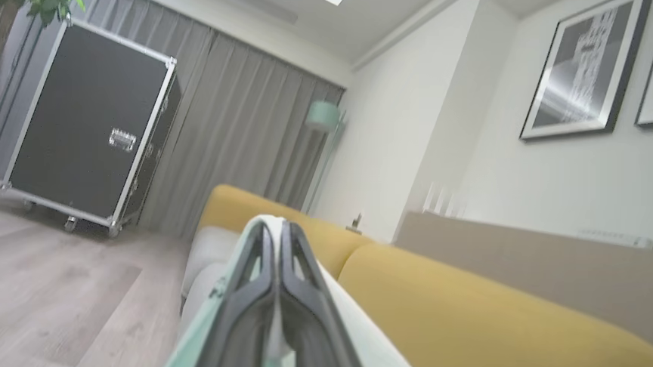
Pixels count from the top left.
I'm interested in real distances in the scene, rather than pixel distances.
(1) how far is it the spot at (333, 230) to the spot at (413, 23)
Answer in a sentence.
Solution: The spot at (333, 230) and the spot at (413, 23) are 5.7 ft apart.
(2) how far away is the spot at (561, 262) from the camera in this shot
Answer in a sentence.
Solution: By my estimate, the spot at (561, 262) is 3.9 ft from the camera.
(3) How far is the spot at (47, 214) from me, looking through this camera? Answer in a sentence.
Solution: By my estimate, the spot at (47, 214) is 7.7 ft from the camera.
